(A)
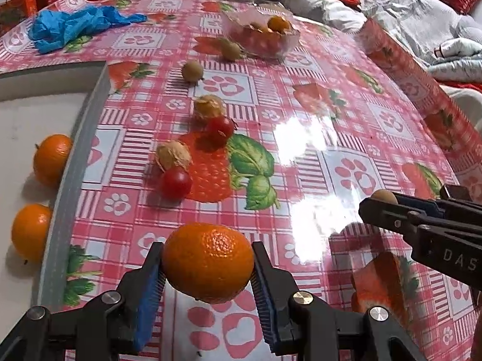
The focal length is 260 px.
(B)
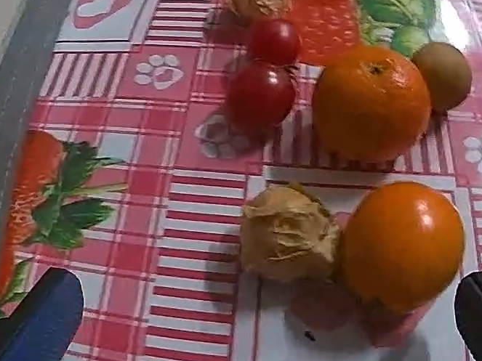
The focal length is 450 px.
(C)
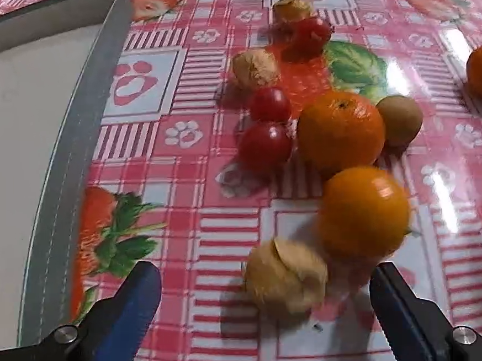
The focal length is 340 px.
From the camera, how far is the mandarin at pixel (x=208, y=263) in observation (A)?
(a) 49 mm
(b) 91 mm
b
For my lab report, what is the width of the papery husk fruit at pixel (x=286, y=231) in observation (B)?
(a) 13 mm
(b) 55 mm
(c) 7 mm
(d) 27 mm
d
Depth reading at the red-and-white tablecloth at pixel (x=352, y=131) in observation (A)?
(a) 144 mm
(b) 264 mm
b
